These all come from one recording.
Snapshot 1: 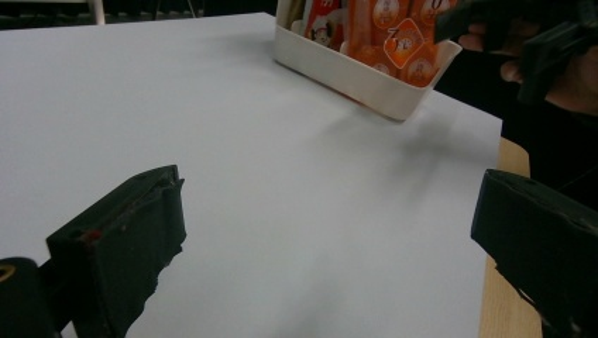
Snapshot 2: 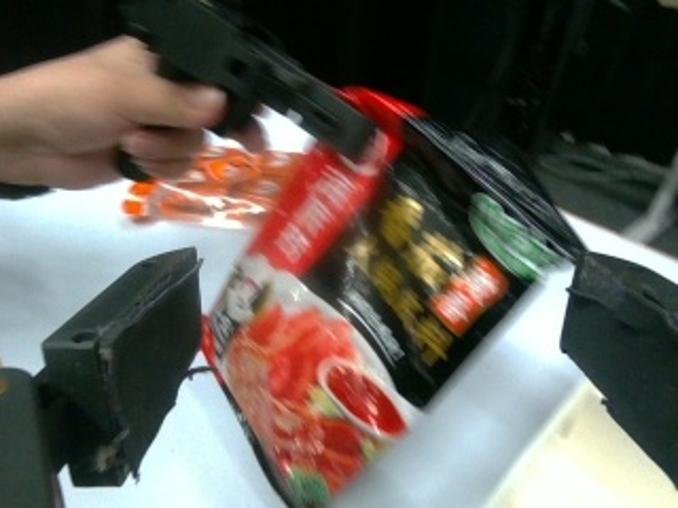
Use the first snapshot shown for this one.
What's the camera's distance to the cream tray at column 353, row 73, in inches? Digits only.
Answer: 15.0
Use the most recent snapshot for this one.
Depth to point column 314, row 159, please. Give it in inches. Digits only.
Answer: 10.2
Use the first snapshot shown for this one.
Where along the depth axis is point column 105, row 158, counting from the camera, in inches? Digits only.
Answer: 8.5
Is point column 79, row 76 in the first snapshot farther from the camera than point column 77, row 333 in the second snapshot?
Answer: Yes.
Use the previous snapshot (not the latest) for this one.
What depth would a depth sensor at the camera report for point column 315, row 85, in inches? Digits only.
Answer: 16.4
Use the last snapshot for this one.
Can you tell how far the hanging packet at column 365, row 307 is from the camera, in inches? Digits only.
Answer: 8.8
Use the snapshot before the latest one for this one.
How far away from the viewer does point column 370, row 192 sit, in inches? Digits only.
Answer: 10.5
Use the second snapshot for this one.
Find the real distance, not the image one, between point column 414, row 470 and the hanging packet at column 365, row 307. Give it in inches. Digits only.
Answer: 4.5
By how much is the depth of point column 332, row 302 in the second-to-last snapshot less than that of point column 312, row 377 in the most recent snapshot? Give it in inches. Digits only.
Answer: 2.0
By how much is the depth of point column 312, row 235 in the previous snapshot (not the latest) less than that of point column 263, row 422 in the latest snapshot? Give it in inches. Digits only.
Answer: 1.3
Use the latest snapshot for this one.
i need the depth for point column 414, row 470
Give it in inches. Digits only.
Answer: 10.5
